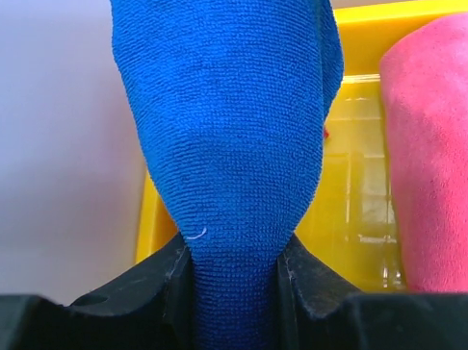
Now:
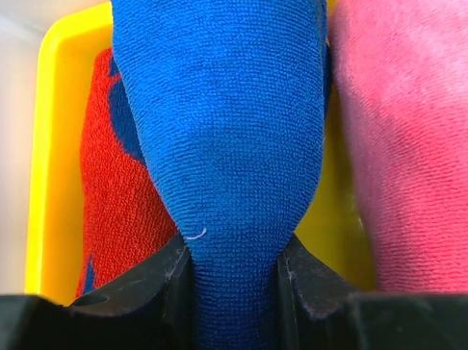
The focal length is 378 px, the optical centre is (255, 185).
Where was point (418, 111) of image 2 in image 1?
[448, 122]
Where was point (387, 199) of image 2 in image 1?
[423, 173]
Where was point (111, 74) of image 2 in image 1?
hidden
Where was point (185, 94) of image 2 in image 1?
moved
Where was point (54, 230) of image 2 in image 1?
hidden
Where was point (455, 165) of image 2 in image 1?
out of view
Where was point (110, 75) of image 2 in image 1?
hidden
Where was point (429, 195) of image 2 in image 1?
[452, 171]
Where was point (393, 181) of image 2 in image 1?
[428, 162]
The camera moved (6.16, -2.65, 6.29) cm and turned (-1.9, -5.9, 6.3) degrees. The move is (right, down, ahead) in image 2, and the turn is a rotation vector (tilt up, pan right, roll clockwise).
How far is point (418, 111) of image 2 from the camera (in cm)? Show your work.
Match in image 1: (448, 122)
Lens distortion: small
Without the rotation = (448, 122) rotated by (1.9, 5.9, -6.3) degrees = (492, 80)
Shift in x = 492 − 418 = 74 px
Pixels from centre = 492 − 255 = 237 px
Depth = (focal length × move right − pixels from centre × move ahead) ÷ shift = (378 × 6.16 − 237 × 6.29) ÷ 74 = (2328.48 − 1490.73) ÷ 74 = 837.75 ÷ 74 = 11.3 cm
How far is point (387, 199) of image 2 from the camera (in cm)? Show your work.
Match in image 1: (423, 173)
Lens distortion: small
Without the rotation = (423, 173) rotated by (1.9, 5.9, -6.3) degrees = (469, 138)
Shift in x = 469 − 387 = 82 px
Pixels from centre = 469 − 255 = 214 px
Depth = (focal length × move right − pixels from centre × move ahead) ÷ shift = (378 × 6.16 − 214 × 6.29) ÷ 82 = (2328.48 − 1346.06) ÷ 82 = 982.42 ÷ 82 = 12.0 cm
